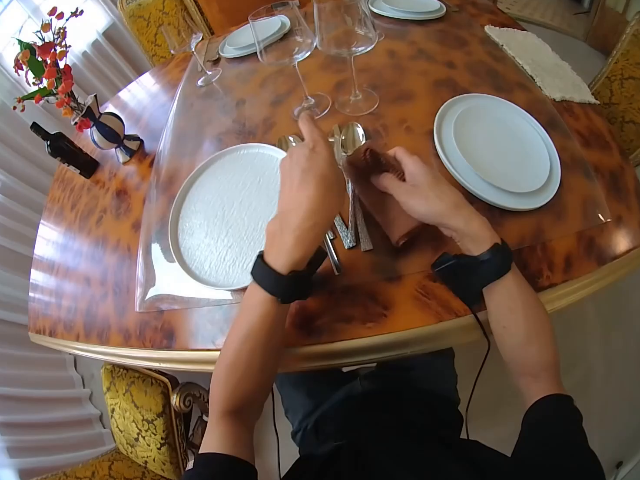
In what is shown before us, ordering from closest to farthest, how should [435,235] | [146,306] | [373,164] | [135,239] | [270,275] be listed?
[270,275], [373,164], [435,235], [146,306], [135,239]

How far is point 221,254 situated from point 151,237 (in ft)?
0.691

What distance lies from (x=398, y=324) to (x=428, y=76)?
18.22 inches

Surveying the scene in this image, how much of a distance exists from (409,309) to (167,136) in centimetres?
63.5

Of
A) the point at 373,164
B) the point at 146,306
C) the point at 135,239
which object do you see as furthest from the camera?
the point at 135,239

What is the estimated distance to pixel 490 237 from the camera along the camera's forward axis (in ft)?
0.762

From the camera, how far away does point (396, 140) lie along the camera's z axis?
391mm

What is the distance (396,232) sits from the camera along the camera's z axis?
29.1 centimetres

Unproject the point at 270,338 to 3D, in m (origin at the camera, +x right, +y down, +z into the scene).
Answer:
(-0.049, 0.097, 0.247)

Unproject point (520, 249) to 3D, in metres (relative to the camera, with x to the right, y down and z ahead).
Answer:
(0.284, 0.013, 0.302)

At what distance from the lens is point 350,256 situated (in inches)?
13.72

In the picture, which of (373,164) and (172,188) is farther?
(172,188)

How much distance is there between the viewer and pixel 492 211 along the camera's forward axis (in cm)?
32.0

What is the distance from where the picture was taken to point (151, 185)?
1.629 ft

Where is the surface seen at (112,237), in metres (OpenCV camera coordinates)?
(-0.473, -0.007, 0.473)

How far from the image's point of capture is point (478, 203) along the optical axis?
1.080 feet

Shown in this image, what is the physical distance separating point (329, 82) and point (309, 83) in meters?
0.041

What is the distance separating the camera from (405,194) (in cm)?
27.2

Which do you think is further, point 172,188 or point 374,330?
point 172,188

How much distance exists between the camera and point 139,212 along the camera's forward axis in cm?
47.7

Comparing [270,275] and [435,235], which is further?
[435,235]

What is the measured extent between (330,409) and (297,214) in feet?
1.480

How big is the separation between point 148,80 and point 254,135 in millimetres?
2035
